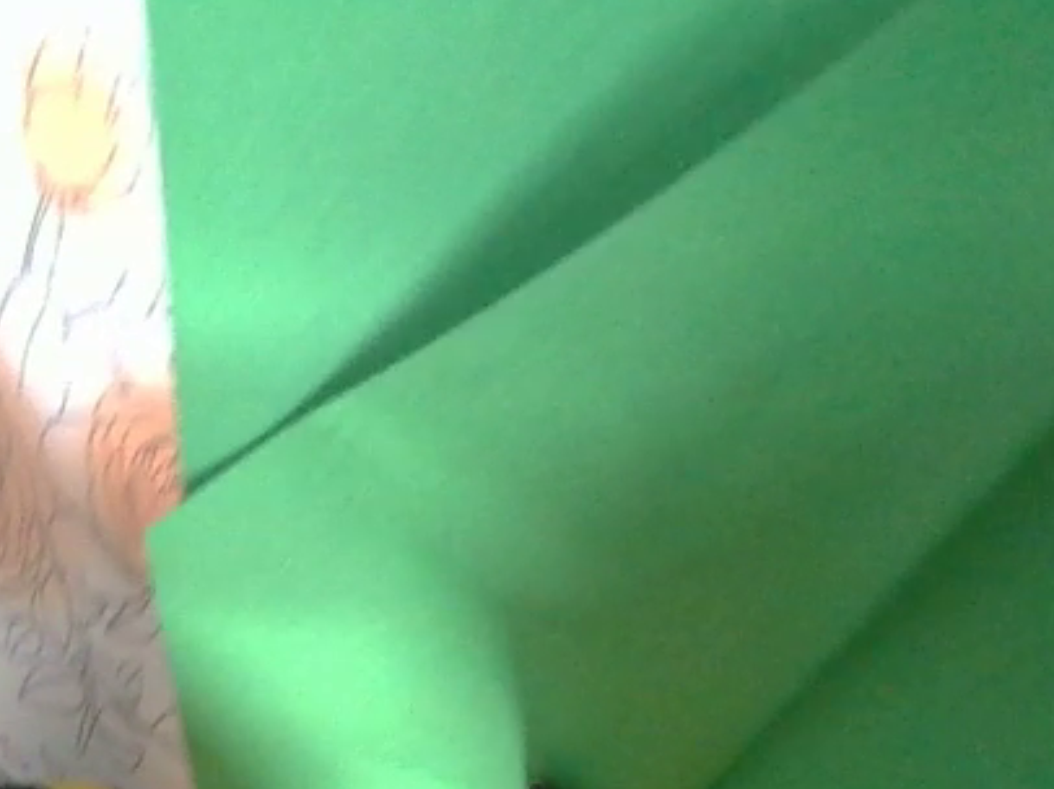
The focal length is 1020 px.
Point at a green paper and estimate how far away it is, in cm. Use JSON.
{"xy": [580, 541], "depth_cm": 7.7}
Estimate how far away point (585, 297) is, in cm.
6.9
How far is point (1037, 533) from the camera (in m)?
0.061
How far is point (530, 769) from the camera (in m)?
0.089
